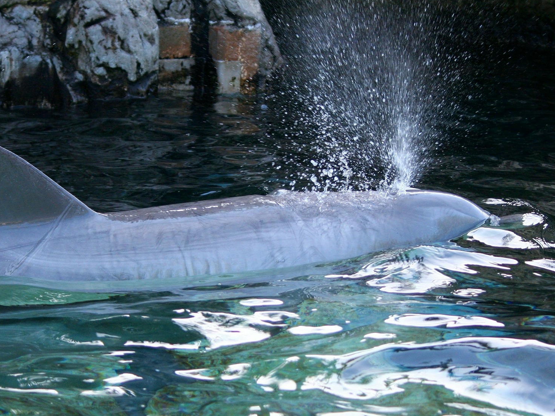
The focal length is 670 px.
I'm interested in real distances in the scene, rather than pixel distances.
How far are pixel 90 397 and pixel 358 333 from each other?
120cm

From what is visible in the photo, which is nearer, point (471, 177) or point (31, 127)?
point (471, 177)

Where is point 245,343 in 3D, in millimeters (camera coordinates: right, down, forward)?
(-143, 602, 2957)

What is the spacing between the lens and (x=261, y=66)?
384 inches

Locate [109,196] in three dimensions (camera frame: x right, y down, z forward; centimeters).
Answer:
(-134, -9, 529)

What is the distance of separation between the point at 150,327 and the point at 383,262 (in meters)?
1.45

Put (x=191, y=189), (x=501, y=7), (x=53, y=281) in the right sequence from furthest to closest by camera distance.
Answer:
1. (x=501, y=7)
2. (x=191, y=189)
3. (x=53, y=281)

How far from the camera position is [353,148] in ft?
23.6

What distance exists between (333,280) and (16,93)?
6131 millimetres

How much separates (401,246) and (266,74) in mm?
6203

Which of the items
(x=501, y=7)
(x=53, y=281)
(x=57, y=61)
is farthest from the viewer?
(x=501, y=7)

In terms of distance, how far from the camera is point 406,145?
761 cm

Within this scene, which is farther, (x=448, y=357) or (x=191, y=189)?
(x=191, y=189)

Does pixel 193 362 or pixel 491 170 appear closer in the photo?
pixel 193 362

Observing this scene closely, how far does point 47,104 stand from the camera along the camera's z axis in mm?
8351

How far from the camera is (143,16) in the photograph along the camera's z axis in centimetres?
891

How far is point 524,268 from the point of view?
3.88 m

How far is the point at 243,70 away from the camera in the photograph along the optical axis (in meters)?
9.51

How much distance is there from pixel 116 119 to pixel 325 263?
187 inches

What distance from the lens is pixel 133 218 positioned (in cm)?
377

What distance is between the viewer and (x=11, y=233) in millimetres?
3475

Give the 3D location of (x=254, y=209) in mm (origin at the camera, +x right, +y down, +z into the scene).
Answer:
(-137, 7, 3951)

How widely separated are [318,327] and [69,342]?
1.13 m
